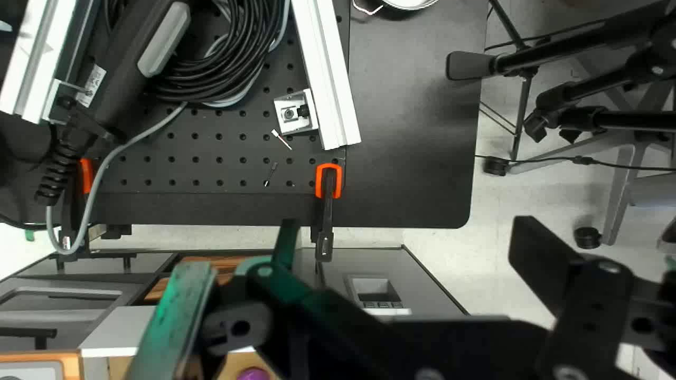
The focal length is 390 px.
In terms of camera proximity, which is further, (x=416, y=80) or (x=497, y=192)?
(x=497, y=192)

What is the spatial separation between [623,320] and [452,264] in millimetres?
1178

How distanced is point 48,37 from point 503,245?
3.906ft

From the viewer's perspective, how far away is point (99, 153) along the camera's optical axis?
1.242ft

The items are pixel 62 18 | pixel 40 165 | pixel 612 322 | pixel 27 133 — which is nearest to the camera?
pixel 612 322

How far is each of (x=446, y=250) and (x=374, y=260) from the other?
0.270m

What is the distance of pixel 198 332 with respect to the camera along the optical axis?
0.091 metres

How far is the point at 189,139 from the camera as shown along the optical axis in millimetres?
420

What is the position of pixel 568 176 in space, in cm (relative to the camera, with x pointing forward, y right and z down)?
(116.3, 68.9, -4.5)

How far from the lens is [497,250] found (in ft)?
3.948

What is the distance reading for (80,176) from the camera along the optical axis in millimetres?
412

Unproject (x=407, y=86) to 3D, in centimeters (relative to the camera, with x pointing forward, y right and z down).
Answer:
(42.8, 7.6, -11.5)

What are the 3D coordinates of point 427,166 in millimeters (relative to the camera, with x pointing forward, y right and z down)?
(444, 102, -28)

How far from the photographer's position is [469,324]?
0.310ft

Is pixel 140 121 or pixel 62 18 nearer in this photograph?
pixel 62 18

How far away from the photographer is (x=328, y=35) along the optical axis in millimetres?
380

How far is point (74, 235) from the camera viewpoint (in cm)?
40.6

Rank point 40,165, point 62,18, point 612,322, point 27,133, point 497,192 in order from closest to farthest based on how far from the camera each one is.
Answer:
point 612,322 → point 62,18 → point 27,133 → point 40,165 → point 497,192

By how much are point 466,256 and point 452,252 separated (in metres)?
0.046

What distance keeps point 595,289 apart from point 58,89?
423 mm

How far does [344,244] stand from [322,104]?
847mm

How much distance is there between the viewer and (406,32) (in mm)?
419
